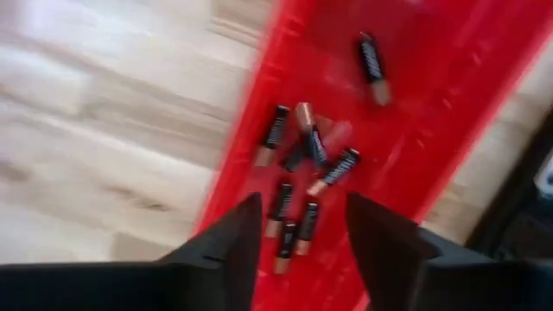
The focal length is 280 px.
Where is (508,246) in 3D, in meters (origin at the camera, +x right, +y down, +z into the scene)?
(0.162, 0.064, 0.200)

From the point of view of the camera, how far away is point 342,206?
23.3 centimetres

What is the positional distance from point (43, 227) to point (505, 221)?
15.63 inches

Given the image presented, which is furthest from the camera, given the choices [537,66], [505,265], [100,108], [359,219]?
[100,108]

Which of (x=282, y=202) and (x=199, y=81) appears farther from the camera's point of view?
(x=282, y=202)

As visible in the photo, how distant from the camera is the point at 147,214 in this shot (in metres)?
0.255

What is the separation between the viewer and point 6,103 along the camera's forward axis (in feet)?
0.757

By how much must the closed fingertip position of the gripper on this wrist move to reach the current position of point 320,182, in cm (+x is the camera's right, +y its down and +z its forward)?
(2.0, 0.2, 11.9)

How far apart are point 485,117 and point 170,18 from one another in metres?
0.205

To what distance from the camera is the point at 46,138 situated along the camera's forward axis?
0.238 meters

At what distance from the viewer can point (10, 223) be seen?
269 mm

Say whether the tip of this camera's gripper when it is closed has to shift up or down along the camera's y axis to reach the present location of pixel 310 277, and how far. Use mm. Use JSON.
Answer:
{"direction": "down", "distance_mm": 91}

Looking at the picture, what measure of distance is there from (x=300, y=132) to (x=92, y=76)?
0.170m

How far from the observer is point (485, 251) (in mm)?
218

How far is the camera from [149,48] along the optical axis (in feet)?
0.687

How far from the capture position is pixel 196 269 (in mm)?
43

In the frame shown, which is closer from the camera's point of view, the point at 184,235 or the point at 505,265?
the point at 505,265

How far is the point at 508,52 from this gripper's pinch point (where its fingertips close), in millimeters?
110

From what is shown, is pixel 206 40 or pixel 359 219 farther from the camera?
pixel 206 40

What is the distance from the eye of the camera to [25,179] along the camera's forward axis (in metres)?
0.252

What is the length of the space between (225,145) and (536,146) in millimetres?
237

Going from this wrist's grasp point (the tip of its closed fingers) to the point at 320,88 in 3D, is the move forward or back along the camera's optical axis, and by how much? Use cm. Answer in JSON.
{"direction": "forward", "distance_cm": 9.7}

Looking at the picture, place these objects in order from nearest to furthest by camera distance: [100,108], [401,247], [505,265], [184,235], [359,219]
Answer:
[505,265]
[401,247]
[359,219]
[100,108]
[184,235]

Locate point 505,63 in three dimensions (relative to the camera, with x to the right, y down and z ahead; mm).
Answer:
(96, -41, 121)

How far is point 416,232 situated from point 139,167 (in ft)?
0.759

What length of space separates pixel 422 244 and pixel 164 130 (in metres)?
0.213

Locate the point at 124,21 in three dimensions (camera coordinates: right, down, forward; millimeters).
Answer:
(-117, -100, 204)
